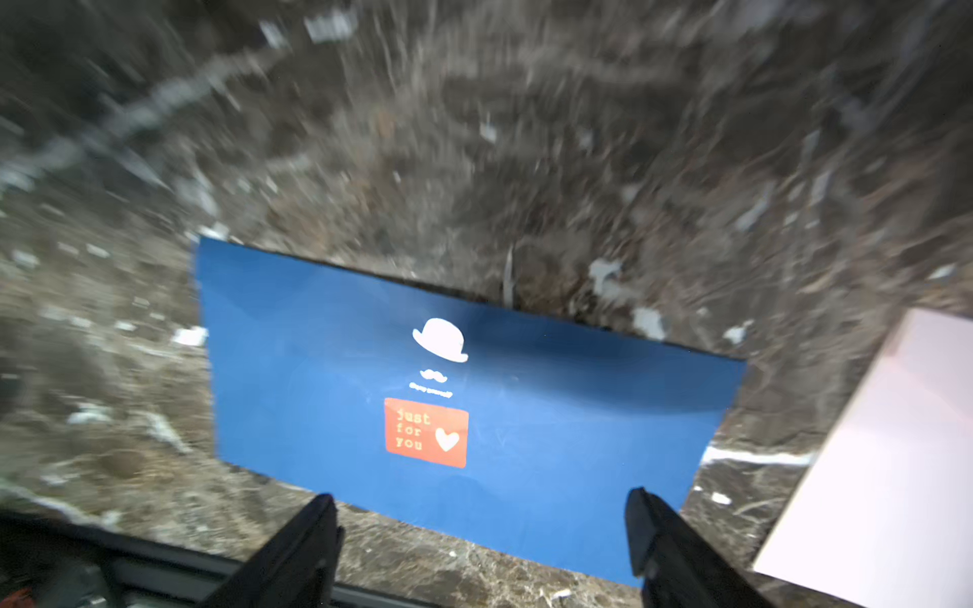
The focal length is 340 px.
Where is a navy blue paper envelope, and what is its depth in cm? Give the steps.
Location: (579, 447)
Edges: (210, 362), (695, 476)
Span in the image = √((695 - 210)² + (476 - 362)²) = 498 px
Real span ≈ 21.7 cm
Depth = focal length × real span / span in the image = 340 × 21.7 / 498 = 14.8 cm
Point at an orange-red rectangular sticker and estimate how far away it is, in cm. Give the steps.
Location: (427, 432)
Edges: (385, 425), (467, 440)
Span in the image = √((467 - 385)² + (440 - 425)²) = 83 px
Real span ≈ 3.7 cm
Depth = focal length × real span / span in the image = 340 × 3.7 / 83 = 15.2 cm
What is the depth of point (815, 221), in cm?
10.5
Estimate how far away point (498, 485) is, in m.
0.153
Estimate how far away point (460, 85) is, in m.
0.110
